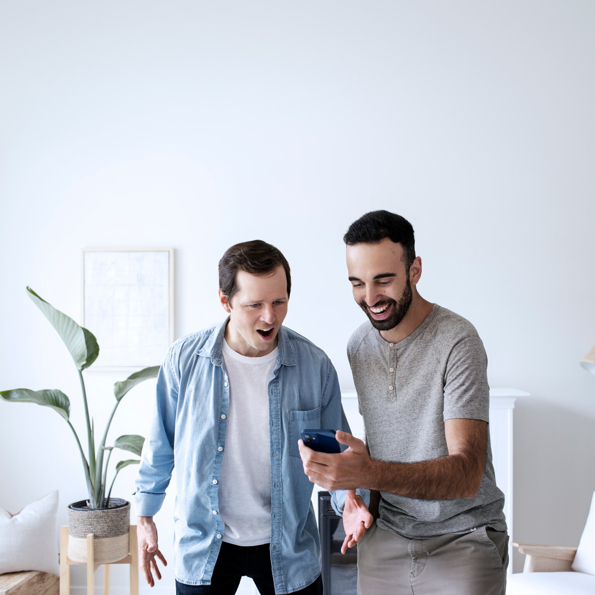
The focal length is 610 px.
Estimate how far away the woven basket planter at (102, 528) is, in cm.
266.8
